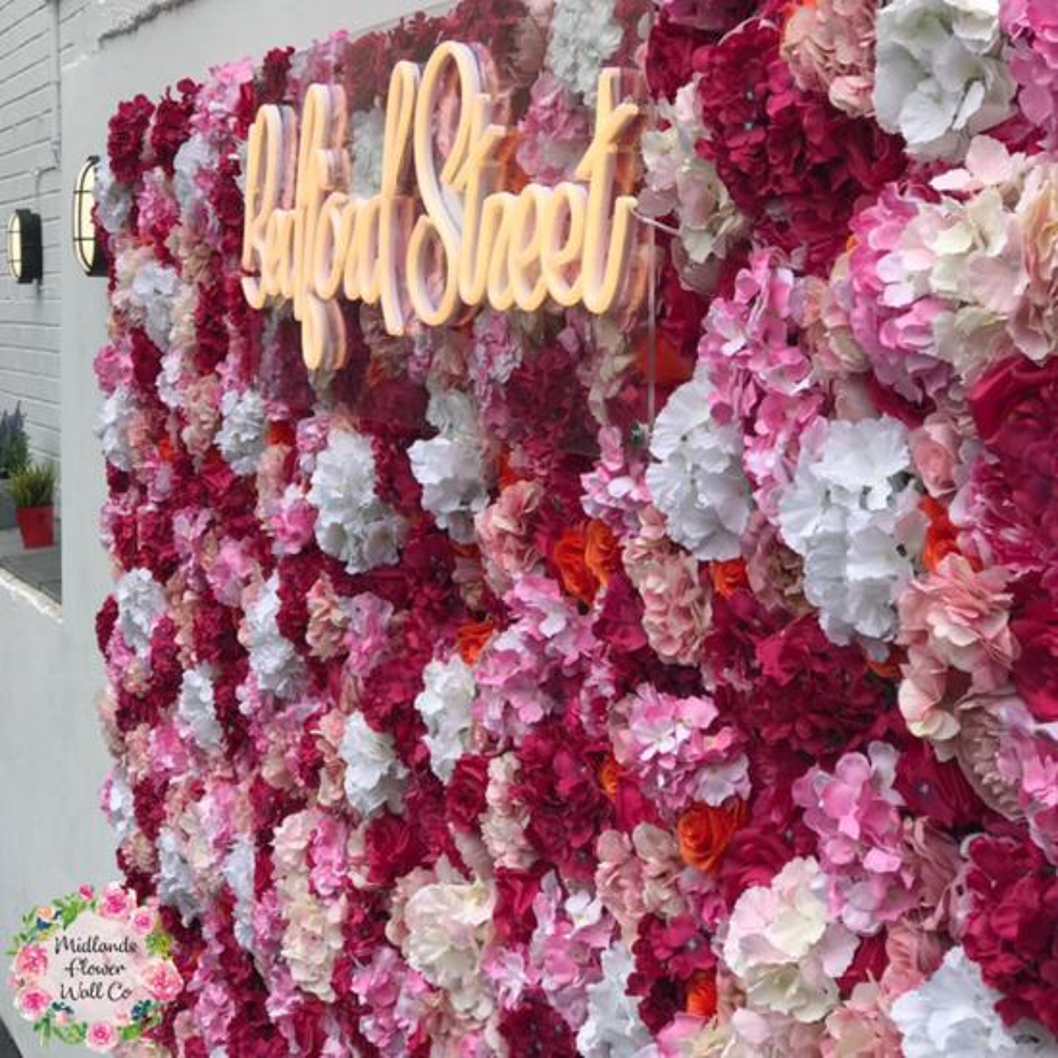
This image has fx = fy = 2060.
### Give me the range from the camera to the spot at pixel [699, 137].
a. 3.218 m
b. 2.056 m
b. 2.056 m

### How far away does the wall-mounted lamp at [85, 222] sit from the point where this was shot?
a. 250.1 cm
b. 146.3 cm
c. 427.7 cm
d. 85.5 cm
c. 427.7 cm

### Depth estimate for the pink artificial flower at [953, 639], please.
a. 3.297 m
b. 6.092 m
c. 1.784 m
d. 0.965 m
c. 1.784 m

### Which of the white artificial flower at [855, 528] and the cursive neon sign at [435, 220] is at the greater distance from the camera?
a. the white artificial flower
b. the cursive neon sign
b. the cursive neon sign

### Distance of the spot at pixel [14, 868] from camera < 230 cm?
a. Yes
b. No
b. No

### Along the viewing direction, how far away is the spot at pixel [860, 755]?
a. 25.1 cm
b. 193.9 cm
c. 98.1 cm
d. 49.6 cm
b. 193.9 cm

